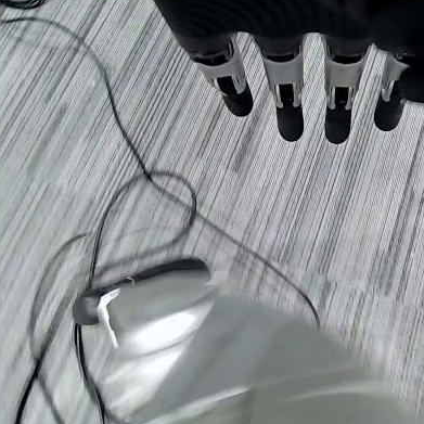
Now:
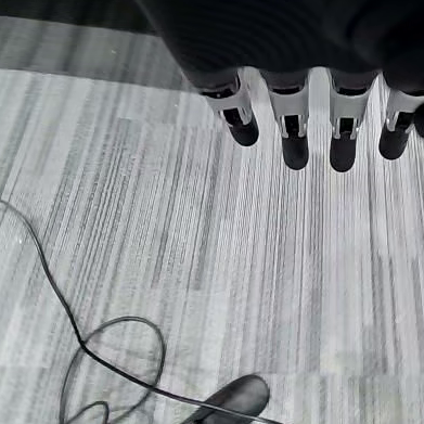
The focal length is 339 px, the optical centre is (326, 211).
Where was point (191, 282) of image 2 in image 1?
[231, 163]
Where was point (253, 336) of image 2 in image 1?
[275, 226]
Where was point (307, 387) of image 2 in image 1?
[312, 283]
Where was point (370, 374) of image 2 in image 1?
[372, 292]
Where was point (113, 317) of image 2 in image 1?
[159, 172]
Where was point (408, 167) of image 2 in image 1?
out of view
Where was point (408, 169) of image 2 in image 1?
out of view
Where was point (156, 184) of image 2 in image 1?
hidden
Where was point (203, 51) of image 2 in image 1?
on the gripper
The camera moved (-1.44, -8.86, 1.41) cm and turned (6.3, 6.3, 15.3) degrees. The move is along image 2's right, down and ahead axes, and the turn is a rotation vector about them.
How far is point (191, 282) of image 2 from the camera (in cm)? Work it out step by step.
Same point in image 1: (231, 163)
Lens distortion: small
Corrected for the turn = (231, 163) rotated by (-6.3, -6.3, -15.3) degrees = (186, 232)
Disparity in y = 232 - 282 = -50 px
Pixels from centre = 232 - 211 = 21 px
Depth = (focal length * move down - pixels from centre * move ahead) / disparity = (339 * (-8.86) - 21 * 1.41) / (-50) = (-3003.54 - 29.61) / (-50) = -3033.15 / (-50) = 60.7 cm
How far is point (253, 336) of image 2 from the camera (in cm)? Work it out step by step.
Same point in image 1: (275, 226)
Lens distortion: small
Corrected for the turn = (275, 226) rotated by (-6.3, -6.3, -15.3) degrees = (247, 283)
Disparity in y = 283 - 336 = -53 px
Pixels from centre = 283 - 211 = 72 px
Depth = (focal length * move down - pixels from centre * move ahead) / disparity = (339 * (-8.86) - 72 * 1.41) / (-53) = (-3003.54 - 101.52) / (-53) = -3105.06 / (-53) = 58.6 cm
